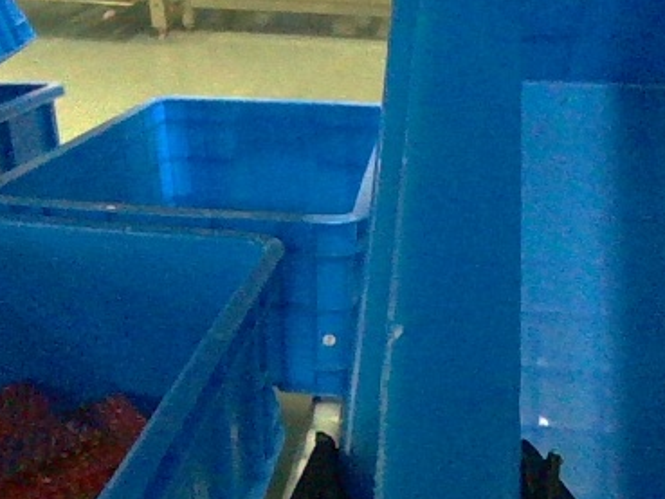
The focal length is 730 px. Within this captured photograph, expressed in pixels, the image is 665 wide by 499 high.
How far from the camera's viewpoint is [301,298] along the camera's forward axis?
0.571 meters

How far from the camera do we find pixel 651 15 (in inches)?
10.42

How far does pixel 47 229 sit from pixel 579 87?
0.395 m

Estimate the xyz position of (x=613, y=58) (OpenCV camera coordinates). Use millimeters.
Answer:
(110, -75, 286)

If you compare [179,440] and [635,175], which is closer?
[635,175]

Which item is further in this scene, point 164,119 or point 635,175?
point 164,119

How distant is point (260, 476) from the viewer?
1.632 feet

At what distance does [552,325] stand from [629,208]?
59mm

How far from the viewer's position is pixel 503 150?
0.095 meters

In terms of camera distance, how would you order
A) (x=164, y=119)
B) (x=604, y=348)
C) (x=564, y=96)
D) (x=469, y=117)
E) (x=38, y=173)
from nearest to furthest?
1. (x=469, y=117)
2. (x=604, y=348)
3. (x=564, y=96)
4. (x=38, y=173)
5. (x=164, y=119)

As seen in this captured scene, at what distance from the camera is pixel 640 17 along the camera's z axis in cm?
26.6

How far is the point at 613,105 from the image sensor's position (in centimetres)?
29.3

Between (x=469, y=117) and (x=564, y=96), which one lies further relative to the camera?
(x=564, y=96)

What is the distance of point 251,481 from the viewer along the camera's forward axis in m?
0.485

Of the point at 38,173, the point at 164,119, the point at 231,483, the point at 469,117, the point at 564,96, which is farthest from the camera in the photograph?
the point at 164,119

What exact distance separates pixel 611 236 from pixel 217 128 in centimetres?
74.7

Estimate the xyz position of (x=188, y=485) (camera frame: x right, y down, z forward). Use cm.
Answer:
(-7.1, 11.7, 35.5)

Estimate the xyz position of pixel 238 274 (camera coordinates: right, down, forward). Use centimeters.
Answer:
(-6.6, 1.8, 51.7)

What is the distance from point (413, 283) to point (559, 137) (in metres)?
0.222

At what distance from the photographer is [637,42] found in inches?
10.91

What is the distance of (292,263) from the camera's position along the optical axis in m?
0.558

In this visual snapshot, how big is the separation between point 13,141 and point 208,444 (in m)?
0.624

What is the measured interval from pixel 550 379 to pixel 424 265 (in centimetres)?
17.0
